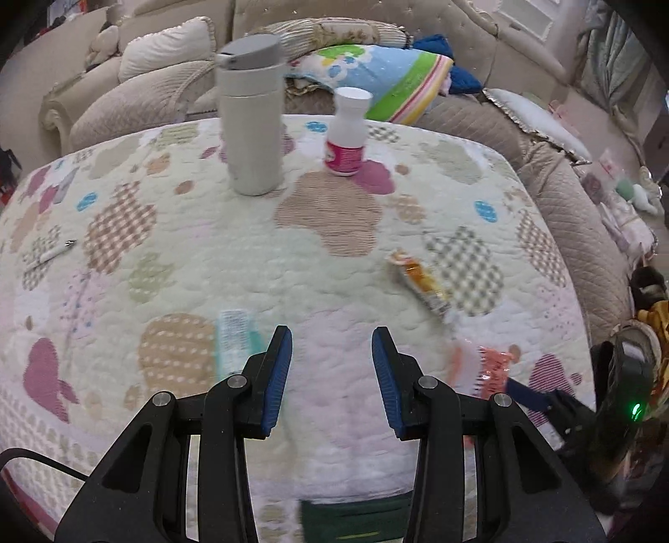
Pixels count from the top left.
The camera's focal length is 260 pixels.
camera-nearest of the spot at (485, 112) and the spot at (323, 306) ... The spot at (323, 306).
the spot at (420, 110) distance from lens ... 73.7cm.
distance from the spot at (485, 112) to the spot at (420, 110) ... 40.8cm.
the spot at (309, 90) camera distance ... 68.2cm.
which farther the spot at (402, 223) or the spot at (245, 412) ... The spot at (402, 223).
